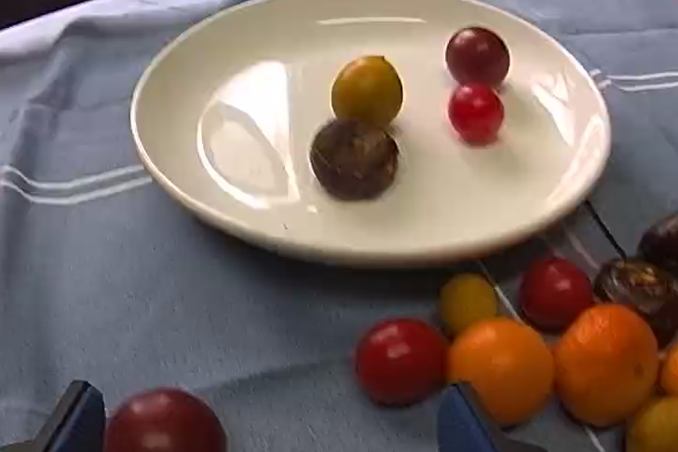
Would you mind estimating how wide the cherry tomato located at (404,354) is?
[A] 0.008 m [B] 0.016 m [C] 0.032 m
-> [C]
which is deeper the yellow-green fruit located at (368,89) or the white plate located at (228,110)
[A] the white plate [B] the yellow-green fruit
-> [A]
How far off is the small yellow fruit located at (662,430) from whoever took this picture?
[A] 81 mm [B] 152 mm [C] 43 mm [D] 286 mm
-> [B]
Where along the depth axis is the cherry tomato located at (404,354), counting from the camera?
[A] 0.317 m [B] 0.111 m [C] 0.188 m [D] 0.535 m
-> [C]
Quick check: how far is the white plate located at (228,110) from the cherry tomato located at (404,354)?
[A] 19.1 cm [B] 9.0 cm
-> [A]
